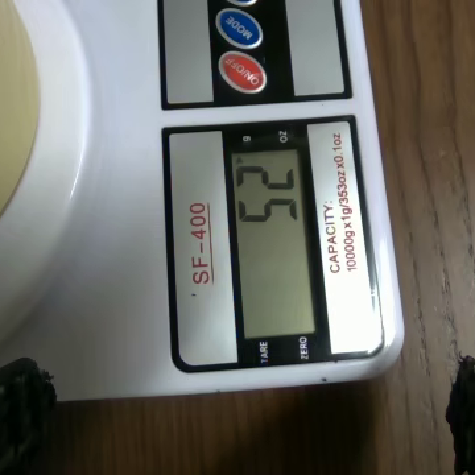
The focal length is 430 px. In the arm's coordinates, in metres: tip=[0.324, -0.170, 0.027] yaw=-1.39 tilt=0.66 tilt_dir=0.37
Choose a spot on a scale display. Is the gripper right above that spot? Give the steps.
Scale display: at (271, 217)
Spot straight below the gripper: (259, 380)
Offset right in the image ≈ 0.003 m
Offset up in the image ≈ 0.043 m
Image right, in the arm's axes = (cos(yaw), sin(yaw)) = (cos(-1.39), sin(-1.39)) = (0.180, -0.984)
Image up, in the arm's axes = (-sin(yaw), cos(yaw)) = (0.984, 0.180)
Move = offset right × image right + offset up × image up = 0.003 × (0.180, -0.984) + 0.043 × (0.984, 0.180) = (0.043, 0.005) m
Goal = tip + move = (0.324, -0.170) + (0.043, 0.005) = (0.367, -0.165) m
Distance to move = √(0.043² + 0.005²) = 0.043 m
Lined up (within 0.02 m)? 0.043 ≥ 0.02, so no
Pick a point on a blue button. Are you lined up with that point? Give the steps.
Blue button: at (239, 27)
Spot straight below the gripper: (259, 380)
Offset right in the image ≈ -0.007 m
Offset up in the image ≈ 0.103 m
Image right, in the arm's axes = (cos(yaw), sin(yaw)) = (cos(-1.39), sin(-1.39)) = (0.180, -0.984)
Image up, in the arm's axes = (-sin(yaw), cos(yaw)) = (0.984, 0.180)
Move = offset right × image right + offset up × image up = -0.007 × (0.180, -0.984) + 0.103 × (0.984, 0.180) = (0.100, 0.025) m
Goal = tip + move = (0.324, -0.170) + (0.100, 0.025) = (0.424, -0.145) m
Distance to move = √(0.100² + 0.025²) = 0.103 m
Lined up (within 0.02 m)? 0.103 ≥ 0.02, so no
